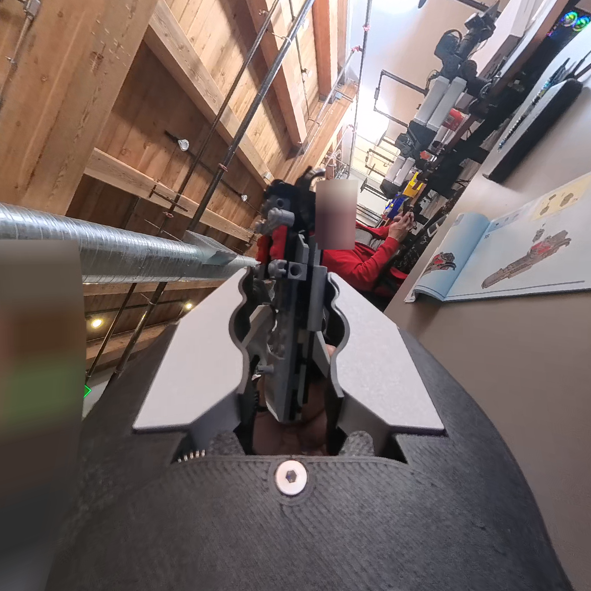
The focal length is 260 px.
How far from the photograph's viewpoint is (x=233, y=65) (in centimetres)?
329.1

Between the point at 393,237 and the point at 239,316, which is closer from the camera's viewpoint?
the point at 239,316

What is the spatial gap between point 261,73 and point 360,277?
4.133 metres

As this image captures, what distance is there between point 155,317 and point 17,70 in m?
3.939

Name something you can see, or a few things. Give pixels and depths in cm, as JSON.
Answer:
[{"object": "open instruction booklet", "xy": [509, 257], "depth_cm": 27.3}]

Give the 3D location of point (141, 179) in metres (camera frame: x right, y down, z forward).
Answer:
(-1.582, -1.192, 2.671)

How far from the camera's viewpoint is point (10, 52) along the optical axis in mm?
1505

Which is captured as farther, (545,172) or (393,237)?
(393,237)

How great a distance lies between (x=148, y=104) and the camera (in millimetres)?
2628

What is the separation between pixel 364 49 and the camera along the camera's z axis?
15.334 ft

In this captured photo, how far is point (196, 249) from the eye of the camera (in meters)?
3.191

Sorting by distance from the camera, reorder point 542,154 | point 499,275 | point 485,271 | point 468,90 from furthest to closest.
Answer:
1. point 468,90
2. point 542,154
3. point 485,271
4. point 499,275

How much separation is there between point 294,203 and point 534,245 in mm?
247

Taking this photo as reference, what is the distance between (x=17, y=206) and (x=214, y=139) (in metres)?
2.877

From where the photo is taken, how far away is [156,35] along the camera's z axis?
206.0 centimetres

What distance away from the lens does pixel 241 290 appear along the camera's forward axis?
0.113 m

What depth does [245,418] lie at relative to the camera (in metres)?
0.077

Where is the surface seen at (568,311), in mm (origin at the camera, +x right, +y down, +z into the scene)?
(178, 10, 176)
